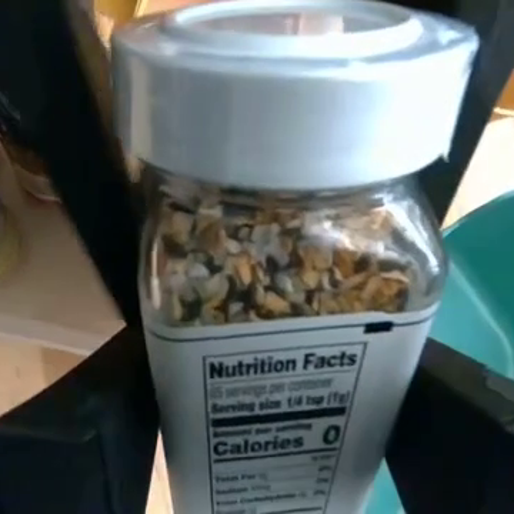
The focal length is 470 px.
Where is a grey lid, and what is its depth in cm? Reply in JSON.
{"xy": [293, 64], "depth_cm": 5.1}
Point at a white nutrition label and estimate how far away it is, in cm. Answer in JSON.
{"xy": [279, 414], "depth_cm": 7.2}
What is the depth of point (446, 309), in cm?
30.5
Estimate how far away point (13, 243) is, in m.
0.219
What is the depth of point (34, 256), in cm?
24.4
